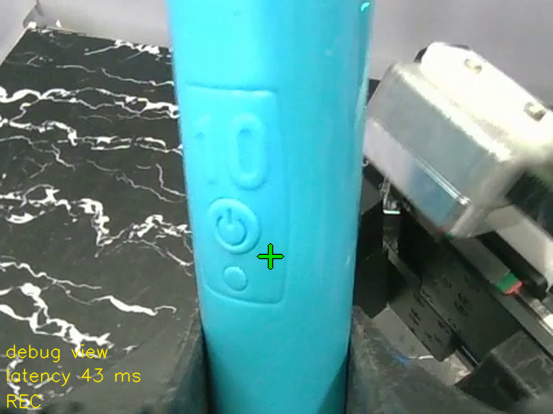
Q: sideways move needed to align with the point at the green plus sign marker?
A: 0.1 centimeters to the left
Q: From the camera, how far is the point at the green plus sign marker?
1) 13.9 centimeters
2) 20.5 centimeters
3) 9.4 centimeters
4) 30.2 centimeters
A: 3)
